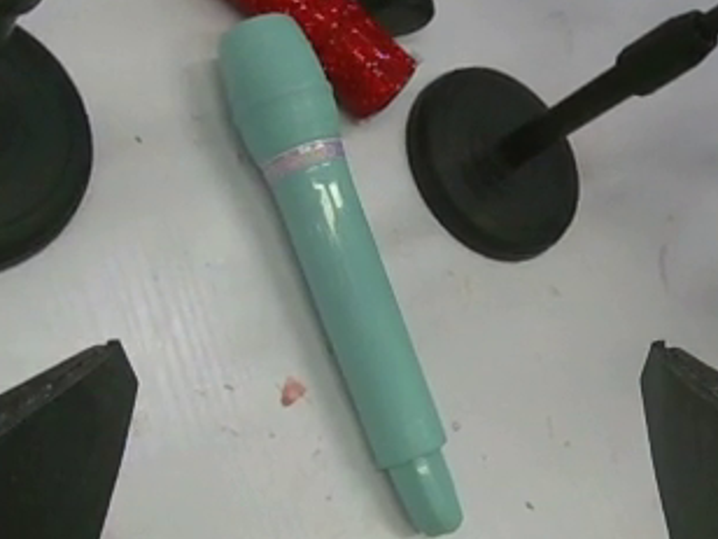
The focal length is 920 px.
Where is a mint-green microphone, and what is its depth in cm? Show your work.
Position in the image: (280, 94)
Opposite edges: (247, 21), (458, 527)
Size in pixels = sqrt((458 - 247)^2 + (527 - 21)^2) = 548 px
True size ≈ 23.4 cm
Distance from the camera = focal length * true size / size in pixels = 920 * 23.4 / 548 = 39.3 cm
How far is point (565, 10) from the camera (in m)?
0.589
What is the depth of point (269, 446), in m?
0.375
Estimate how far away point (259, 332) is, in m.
0.389
